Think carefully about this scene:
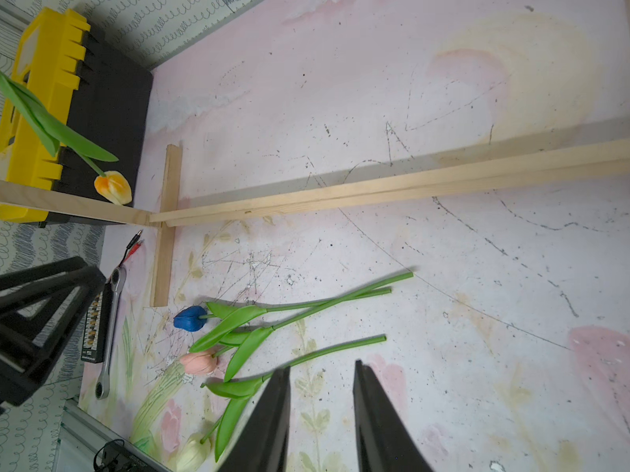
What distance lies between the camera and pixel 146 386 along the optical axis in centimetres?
45.9

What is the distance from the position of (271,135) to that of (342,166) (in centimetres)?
13.4

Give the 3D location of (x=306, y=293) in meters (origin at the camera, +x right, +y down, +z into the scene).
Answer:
(-0.010, 0.065, 0.324)

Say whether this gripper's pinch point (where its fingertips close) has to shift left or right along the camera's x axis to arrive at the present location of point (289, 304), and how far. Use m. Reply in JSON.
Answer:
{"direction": "left", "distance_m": 0.033}

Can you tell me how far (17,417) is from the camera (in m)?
0.534

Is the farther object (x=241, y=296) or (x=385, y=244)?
(x=241, y=296)

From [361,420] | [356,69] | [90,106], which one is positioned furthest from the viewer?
[90,106]

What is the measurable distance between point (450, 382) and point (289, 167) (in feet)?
0.955

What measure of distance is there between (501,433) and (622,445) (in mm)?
70

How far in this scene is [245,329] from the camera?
1.197 ft

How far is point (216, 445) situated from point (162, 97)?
61.1 centimetres

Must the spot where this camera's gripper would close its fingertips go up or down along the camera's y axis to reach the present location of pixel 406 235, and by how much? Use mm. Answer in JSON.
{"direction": "up", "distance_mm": 49}

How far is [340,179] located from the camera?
0.321m

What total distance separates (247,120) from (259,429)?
0.428 m

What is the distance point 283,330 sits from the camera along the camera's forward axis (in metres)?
0.334

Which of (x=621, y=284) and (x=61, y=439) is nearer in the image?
(x=621, y=284)

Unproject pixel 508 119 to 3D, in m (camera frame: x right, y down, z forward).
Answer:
(0.179, -0.100, 0.240)

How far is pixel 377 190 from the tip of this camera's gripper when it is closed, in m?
0.186

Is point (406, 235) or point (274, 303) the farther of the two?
point (274, 303)

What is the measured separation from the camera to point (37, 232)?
559mm

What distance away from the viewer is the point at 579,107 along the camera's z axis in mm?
215

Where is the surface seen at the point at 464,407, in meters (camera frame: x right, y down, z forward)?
(0.129, 0.138, 0.229)

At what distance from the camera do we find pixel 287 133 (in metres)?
0.375

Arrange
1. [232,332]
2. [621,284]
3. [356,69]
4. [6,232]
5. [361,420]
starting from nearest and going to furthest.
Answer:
[361,420], [621,284], [356,69], [232,332], [6,232]

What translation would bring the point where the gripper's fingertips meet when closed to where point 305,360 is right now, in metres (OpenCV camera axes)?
(-0.012, 0.085, 0.212)

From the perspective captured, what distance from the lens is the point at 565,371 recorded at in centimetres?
20.0

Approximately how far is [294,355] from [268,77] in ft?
1.244
